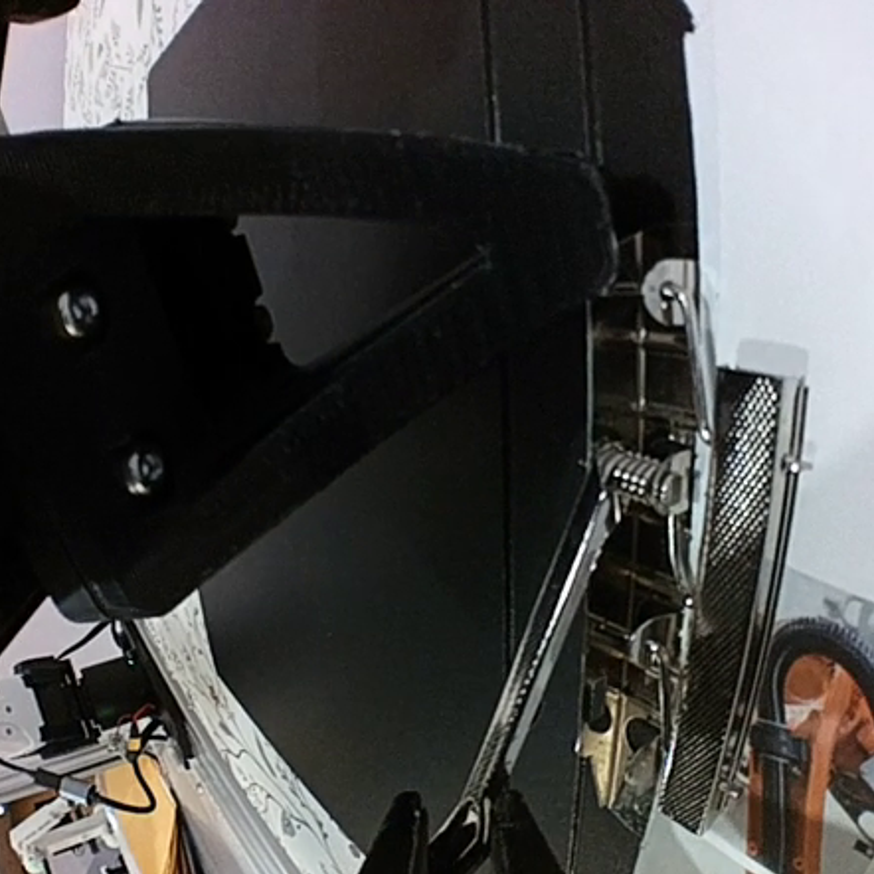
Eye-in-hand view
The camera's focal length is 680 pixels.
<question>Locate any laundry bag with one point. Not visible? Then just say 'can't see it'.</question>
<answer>can't see it</answer>
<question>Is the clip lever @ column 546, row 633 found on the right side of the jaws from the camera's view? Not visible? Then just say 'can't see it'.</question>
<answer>Yes.</answer>
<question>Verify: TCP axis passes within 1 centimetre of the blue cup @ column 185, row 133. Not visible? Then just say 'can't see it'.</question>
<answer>can't see it</answer>
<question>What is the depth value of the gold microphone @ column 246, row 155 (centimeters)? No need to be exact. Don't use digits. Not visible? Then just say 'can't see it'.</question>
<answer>can't see it</answer>
